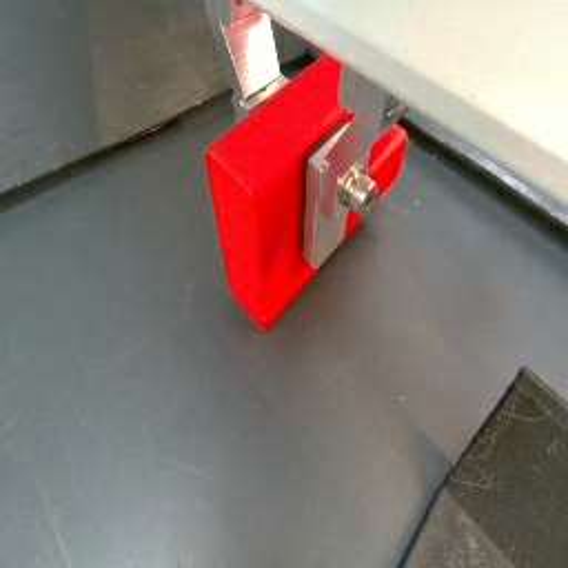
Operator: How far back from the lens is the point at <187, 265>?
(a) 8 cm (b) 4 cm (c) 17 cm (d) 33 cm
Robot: c
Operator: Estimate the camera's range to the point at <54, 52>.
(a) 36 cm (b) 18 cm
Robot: b
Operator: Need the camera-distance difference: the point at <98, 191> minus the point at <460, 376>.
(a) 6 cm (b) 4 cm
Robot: b
